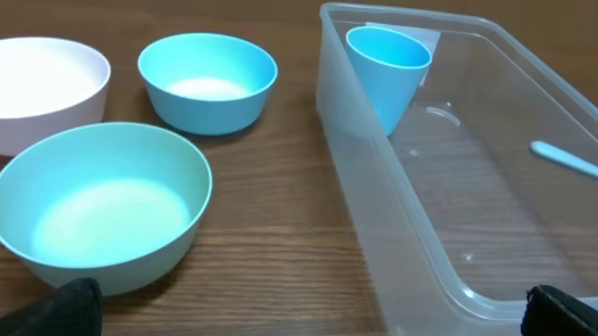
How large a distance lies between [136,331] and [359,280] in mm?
137

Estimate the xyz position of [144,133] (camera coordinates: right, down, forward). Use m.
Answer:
(-0.107, -0.024, 0.303)

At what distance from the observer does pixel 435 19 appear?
0.408m

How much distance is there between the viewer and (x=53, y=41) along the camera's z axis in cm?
37.3

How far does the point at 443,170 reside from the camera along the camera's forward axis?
0.390m

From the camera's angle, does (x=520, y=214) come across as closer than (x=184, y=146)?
No

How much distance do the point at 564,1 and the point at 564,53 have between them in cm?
8.3

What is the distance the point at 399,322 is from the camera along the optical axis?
243mm

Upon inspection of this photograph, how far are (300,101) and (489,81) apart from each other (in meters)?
0.191

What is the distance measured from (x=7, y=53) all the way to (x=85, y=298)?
354mm

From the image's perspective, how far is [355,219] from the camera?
0.322 m

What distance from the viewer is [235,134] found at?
38.8cm

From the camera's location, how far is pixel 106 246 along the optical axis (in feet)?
0.915

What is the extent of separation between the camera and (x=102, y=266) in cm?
21.8

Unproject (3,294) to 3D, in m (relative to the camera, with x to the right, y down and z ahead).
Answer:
(-0.165, 0.070, 0.249)

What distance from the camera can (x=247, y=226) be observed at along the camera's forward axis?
0.310 meters

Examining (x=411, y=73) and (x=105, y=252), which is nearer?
(x=105, y=252)

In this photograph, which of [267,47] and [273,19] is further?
[273,19]

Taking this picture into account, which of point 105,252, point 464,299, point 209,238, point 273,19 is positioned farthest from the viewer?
point 273,19

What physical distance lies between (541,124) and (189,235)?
0.967 ft

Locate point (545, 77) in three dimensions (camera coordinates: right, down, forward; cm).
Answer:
(20.7, -7.6, 34.8)

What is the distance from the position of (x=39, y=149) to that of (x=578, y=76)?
0.667 meters

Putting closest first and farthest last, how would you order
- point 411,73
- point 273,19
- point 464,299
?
1. point 464,299
2. point 411,73
3. point 273,19
